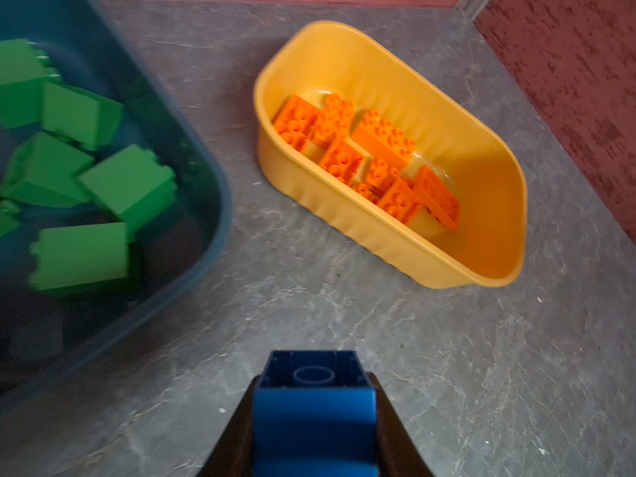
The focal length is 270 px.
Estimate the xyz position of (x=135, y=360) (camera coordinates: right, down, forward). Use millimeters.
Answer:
(-112, 70, 163)

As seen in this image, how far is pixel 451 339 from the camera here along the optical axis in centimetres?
24.9

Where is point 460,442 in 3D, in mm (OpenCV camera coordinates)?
(114, 153, 218)

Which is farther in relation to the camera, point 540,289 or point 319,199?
point 540,289

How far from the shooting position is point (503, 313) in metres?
0.283

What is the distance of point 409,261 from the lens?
22.1 centimetres

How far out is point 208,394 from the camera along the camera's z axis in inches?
6.69

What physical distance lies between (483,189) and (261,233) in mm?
240

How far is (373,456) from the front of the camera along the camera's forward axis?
0.232 feet

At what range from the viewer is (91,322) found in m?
0.158

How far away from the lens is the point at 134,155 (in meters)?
0.171

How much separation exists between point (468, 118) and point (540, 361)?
0.786ft

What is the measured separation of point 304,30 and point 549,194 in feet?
1.309

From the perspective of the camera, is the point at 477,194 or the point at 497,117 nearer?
the point at 477,194

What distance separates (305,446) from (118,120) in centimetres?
23.9

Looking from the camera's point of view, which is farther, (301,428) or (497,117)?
(497,117)

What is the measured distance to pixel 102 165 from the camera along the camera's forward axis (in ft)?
0.530

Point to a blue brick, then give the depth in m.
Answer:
(314, 412), 0.070 m
